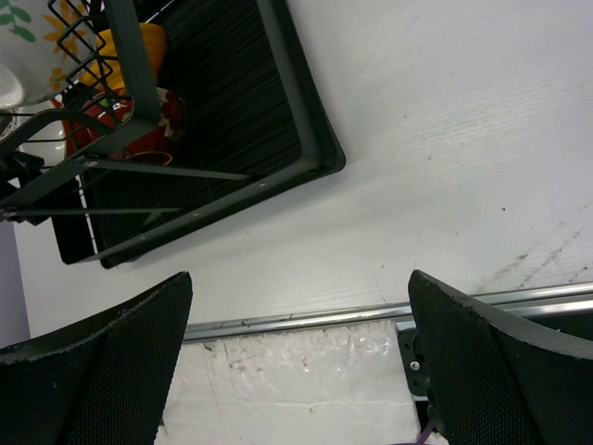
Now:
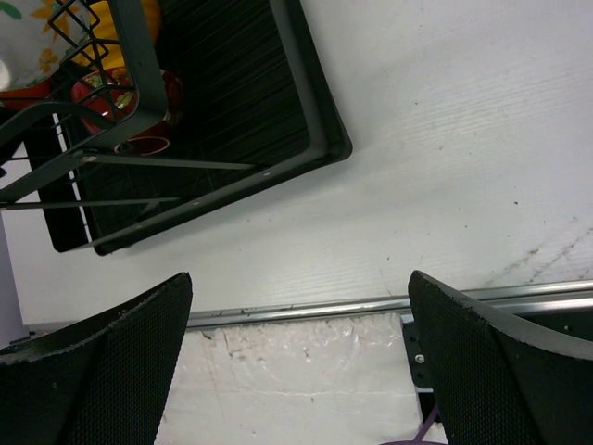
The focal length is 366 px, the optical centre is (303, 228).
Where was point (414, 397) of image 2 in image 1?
[411, 405]
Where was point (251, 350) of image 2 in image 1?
[250, 361]
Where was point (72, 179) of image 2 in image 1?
[81, 195]
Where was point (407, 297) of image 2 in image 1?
[401, 304]
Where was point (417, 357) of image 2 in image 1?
[412, 364]
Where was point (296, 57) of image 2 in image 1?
[290, 75]
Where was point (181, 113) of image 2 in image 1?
[183, 130]
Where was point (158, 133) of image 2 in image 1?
[162, 148]
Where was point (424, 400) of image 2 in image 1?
[421, 409]
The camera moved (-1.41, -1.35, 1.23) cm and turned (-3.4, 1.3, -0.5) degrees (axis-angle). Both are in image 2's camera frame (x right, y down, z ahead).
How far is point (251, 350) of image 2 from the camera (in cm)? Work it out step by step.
Same point in image 1: (250, 361)
Lens distortion: small
With the camera's turn undone = (250, 361) rotated by (3.4, -1.3, 0.5) degrees = (242, 337)
Shift in y = 337 - 350 = -13 px
Pixels from centre = 337 - 228 = 109 px
Depth = (focal length * move down - pixels from centre * move ahead) / shift = (366 * (-1.35) - 109 * 1.23) / (-13) = (-494.1 - 134.07) / (-13) = -628.17 / (-13) = 48.3 cm
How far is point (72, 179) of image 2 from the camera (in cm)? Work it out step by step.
Same point in image 1: (81, 195)
Lens distortion: small
With the camera's turn undone = (81, 195) rotated by (3.4, -1.3, 0.5) degrees = (68, 170)
Shift in y = 170 - 179 = -9 px, too small to triangulate
Depth by eye ~ 53.1 cm
